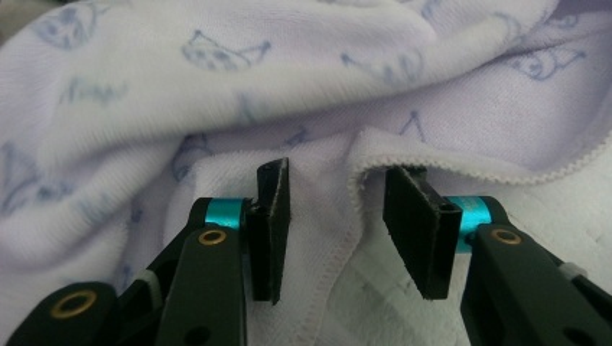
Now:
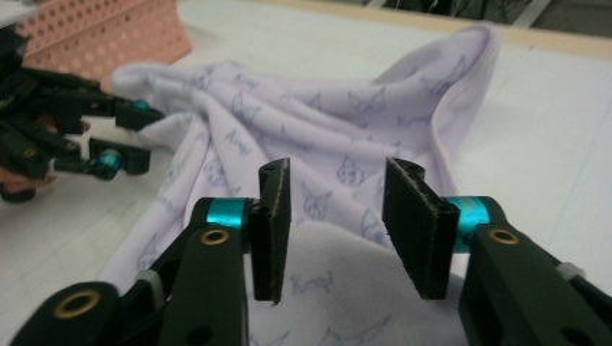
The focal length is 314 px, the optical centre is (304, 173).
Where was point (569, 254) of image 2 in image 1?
out of view
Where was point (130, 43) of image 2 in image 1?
out of view
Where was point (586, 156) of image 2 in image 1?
out of view
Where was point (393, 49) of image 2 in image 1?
out of view
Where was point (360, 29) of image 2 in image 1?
out of view
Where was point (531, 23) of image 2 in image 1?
out of view
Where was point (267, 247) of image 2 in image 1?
on the gripper
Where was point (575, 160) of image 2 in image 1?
out of view
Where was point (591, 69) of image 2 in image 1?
out of view
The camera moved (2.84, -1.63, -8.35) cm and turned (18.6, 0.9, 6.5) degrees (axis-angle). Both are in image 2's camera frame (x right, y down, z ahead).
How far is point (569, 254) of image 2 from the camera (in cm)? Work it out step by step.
In image 1: out of view, so can't triangulate
Depth ≈ 16.7 cm
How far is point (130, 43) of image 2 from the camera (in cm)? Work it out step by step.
In image 1: out of view, so can't triangulate
Depth ≈ 38.1 cm
